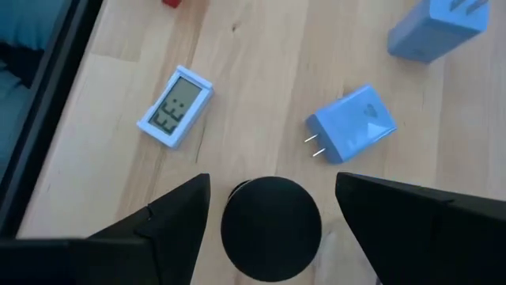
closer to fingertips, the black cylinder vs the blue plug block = black cylinder
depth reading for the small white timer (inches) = 8
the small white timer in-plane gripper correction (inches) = 3 left, 0 up
